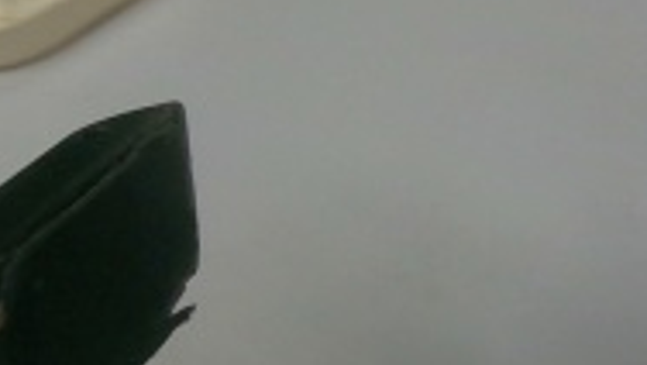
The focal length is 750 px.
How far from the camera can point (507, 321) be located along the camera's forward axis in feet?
0.624

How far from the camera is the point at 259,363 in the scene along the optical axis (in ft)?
0.659

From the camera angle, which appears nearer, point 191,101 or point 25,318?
point 25,318

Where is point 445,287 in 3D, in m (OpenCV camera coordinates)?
(0.033, 0.028, 0.201)

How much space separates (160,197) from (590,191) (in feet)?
0.514

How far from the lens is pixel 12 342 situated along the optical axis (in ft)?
0.211

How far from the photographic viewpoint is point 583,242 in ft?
0.651

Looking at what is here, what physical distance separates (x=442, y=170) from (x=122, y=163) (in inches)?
6.26

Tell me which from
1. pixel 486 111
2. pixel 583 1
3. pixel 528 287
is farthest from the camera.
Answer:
pixel 583 1

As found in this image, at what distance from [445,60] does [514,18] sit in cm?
3.2

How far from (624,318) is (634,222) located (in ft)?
0.098

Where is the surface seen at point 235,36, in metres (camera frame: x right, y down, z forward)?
(-0.032, -0.055, 0.288)

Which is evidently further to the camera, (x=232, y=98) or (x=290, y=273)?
(x=232, y=98)

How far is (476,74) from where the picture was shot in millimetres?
248

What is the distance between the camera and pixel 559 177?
214mm

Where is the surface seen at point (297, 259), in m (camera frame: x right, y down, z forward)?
(-0.006, 0.021, 0.218)

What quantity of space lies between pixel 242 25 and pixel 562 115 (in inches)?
5.08

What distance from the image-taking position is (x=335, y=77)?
26.2cm

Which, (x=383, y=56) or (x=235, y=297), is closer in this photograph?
(x=235, y=297)

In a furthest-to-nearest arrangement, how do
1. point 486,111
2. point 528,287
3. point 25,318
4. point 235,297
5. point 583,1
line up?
point 583,1 > point 486,111 > point 235,297 > point 528,287 > point 25,318

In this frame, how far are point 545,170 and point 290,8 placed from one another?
12.7cm

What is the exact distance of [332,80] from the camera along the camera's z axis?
0.261 metres

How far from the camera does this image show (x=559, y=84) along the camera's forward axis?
0.777 ft
